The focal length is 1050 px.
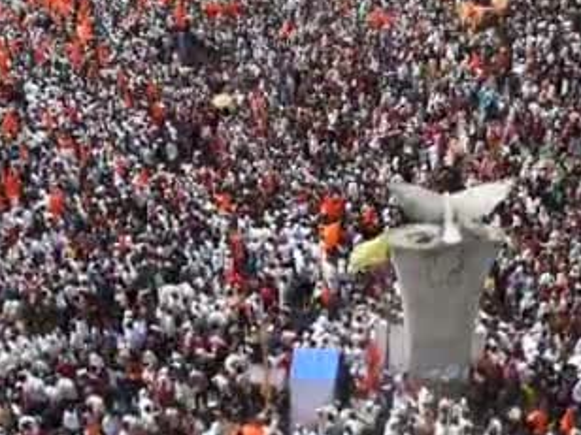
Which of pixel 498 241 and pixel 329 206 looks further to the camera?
pixel 329 206

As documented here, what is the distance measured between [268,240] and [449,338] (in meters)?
3.48

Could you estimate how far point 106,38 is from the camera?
2310cm

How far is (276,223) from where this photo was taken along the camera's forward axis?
15.4 metres

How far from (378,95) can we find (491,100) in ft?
7.12

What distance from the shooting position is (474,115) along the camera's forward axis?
19.0 meters

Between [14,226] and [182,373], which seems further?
[14,226]

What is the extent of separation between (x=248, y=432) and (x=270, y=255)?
3.59 metres

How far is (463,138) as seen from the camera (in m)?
18.2

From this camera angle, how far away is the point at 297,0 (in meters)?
24.8

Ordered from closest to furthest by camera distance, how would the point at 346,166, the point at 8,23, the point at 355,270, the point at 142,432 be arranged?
the point at 142,432 → the point at 355,270 → the point at 346,166 → the point at 8,23

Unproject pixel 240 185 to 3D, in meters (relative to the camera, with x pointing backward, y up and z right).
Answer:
(-16.36, 0.50, -0.78)

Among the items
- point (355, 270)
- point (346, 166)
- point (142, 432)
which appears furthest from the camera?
point (346, 166)

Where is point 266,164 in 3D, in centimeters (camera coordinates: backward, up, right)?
(-1717, 86, -39)

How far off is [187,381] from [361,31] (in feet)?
41.0

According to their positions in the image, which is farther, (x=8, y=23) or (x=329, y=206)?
(x=8, y=23)

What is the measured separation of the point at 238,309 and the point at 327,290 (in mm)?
1325

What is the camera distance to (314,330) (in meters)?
13.1

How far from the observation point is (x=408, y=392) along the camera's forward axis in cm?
1233

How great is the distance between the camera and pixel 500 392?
40.4ft

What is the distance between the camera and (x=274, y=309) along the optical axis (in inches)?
543

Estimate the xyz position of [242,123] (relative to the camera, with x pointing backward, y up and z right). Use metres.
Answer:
(-19.15, 1.72, -0.88)

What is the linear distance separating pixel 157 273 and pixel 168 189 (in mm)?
2444
